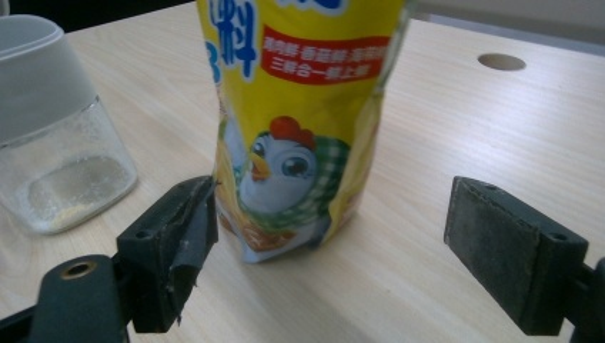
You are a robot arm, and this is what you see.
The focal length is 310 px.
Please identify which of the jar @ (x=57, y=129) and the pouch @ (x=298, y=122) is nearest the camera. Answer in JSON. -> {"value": "pouch"}
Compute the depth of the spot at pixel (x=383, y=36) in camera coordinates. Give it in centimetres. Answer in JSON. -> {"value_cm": 8.3}
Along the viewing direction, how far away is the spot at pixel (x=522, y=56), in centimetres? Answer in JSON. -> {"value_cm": 35.5}
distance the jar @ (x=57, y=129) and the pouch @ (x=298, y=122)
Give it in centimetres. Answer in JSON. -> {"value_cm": 14.4}
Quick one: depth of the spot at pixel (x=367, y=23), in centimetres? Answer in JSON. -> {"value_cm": 7.9}
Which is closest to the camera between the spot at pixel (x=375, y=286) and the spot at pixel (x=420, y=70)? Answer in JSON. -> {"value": "spot at pixel (x=375, y=286)"}
